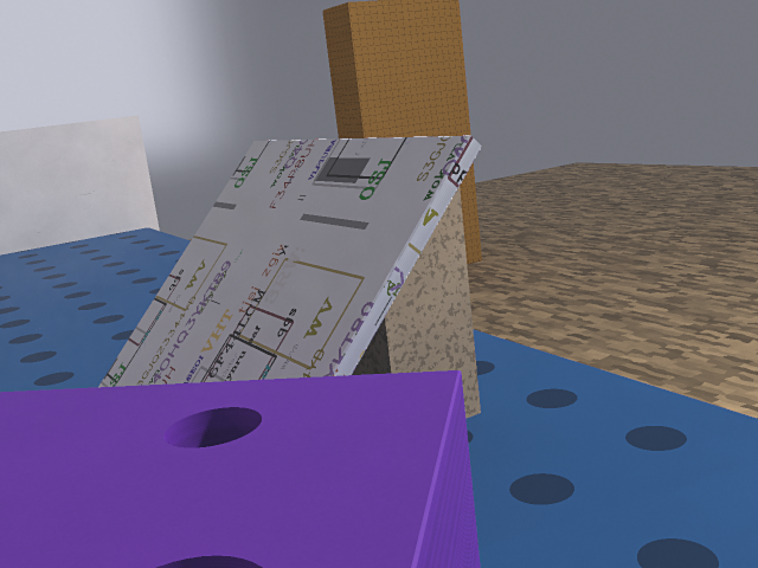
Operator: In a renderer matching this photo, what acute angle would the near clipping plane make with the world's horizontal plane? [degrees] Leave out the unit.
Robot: 76
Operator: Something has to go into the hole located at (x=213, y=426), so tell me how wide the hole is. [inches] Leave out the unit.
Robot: 0.7
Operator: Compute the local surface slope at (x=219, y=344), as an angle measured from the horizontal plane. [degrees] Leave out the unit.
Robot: 46
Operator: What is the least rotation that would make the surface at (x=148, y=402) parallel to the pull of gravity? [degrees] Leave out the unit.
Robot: 90
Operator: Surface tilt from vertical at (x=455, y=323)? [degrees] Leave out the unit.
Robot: 0
